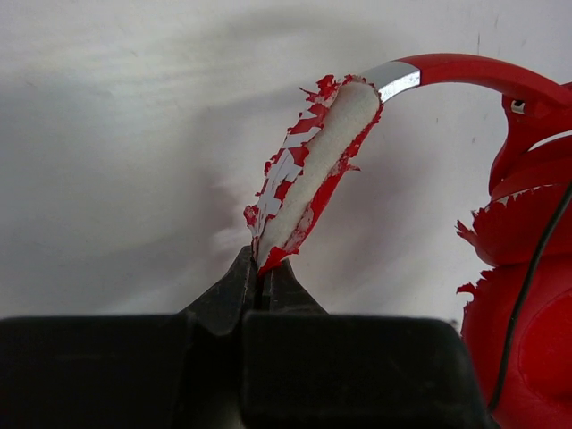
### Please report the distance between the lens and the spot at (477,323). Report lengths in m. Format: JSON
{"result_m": 0.155}

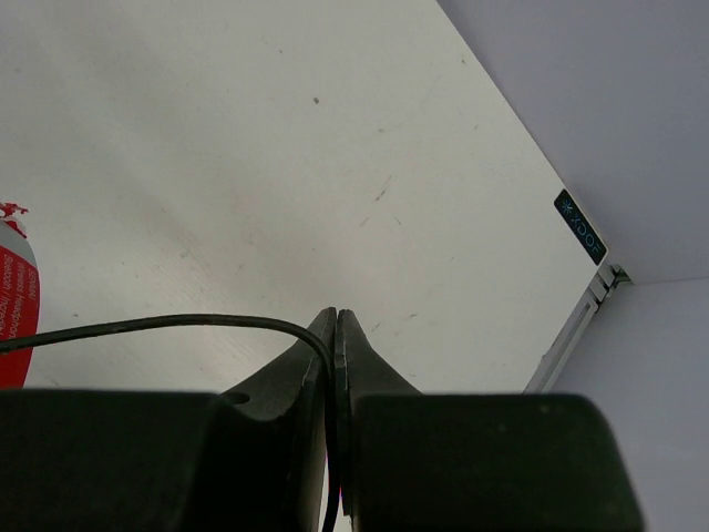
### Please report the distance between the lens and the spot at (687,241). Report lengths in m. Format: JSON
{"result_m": 0.514}

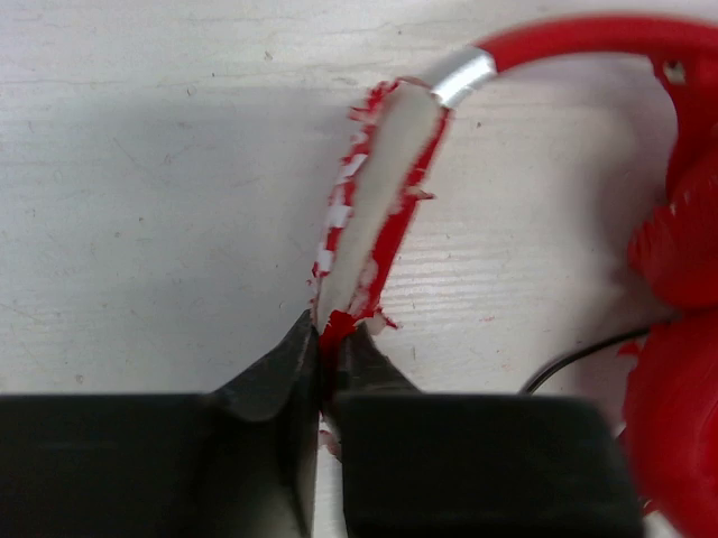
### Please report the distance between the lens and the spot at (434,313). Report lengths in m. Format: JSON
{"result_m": 0.156}

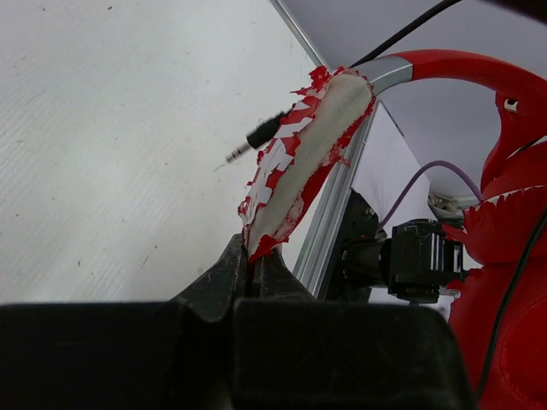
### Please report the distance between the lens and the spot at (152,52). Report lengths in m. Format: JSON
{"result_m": 0.305}

